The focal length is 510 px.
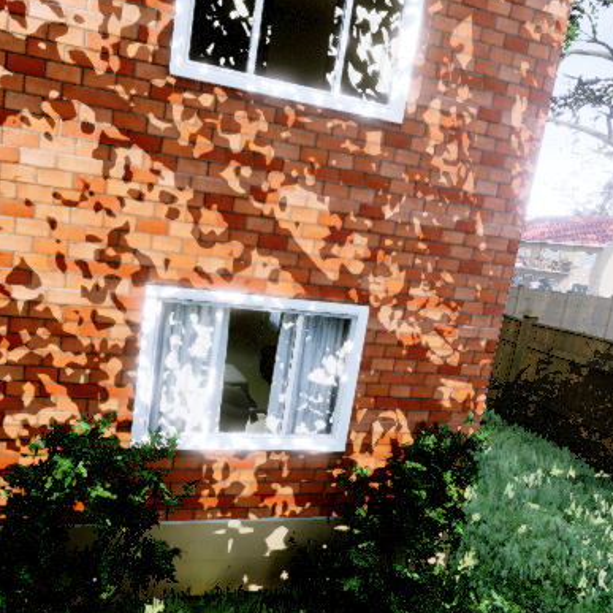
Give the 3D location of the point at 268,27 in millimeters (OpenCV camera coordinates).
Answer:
(-332, -2247, 4114)

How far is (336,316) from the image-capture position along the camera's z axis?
4.64 metres

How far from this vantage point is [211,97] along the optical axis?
3.88m

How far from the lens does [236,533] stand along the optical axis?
15.3ft

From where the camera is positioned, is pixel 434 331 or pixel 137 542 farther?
pixel 434 331

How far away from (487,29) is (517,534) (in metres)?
5.81

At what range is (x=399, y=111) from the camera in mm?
4492

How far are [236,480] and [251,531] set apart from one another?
22.0 inches

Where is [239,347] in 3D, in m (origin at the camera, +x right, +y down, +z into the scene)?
(-1.57, 0.95, 11.41)

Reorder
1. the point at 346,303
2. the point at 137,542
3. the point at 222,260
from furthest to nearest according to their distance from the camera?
1. the point at 346,303
2. the point at 222,260
3. the point at 137,542

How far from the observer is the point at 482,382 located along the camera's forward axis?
5.40 meters

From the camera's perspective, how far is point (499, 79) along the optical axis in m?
4.84

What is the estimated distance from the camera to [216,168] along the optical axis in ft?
13.1

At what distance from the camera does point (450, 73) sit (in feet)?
15.2

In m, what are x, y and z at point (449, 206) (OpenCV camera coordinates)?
(1.27, -0.91, 4.87)

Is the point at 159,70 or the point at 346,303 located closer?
the point at 159,70

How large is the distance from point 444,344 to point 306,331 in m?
1.40

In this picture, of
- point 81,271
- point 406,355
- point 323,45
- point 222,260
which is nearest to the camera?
point 81,271

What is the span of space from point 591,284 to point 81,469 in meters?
57.2

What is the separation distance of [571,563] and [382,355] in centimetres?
391

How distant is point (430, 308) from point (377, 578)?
94.6 inches

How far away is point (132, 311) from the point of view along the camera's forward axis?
3.93 metres

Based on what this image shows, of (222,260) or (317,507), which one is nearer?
(222,260)
